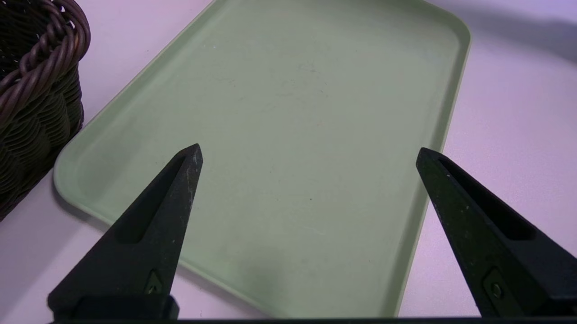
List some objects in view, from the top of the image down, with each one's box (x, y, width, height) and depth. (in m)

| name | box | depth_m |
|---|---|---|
| brown wicker basket | [0, 0, 90, 220] | 0.152 |
| green plastic tray | [55, 0, 415, 317] | 0.269 |

